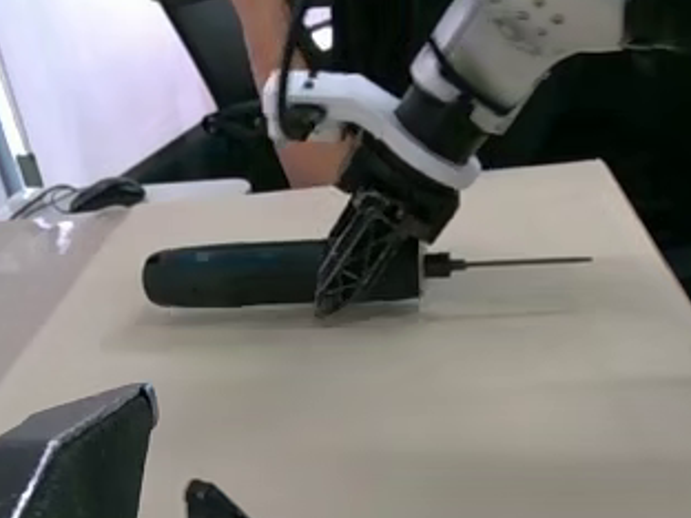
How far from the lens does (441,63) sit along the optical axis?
1.445 ft

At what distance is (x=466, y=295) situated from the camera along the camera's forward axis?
1.673 ft

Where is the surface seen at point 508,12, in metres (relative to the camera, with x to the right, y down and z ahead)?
(0.075, -0.112, 0.411)

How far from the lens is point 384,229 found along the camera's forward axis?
47.5cm

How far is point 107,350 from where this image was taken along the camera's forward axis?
1.692ft

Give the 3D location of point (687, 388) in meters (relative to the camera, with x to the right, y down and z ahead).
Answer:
(0.159, 0.060, 0.395)

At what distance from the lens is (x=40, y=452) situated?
7.4cm

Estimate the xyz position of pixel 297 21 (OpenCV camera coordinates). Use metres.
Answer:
(-0.025, -0.125, 0.479)

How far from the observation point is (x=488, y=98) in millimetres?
442

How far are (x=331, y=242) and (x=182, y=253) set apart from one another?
9.8 centimetres

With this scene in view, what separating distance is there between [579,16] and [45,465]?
14.73 inches

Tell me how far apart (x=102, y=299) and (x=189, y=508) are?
0.443m

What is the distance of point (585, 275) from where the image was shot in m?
0.513

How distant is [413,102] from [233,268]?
5.77 inches

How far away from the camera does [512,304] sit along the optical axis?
49.3cm

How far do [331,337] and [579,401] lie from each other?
0.149 m

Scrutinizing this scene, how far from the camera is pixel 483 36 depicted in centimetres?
42.3
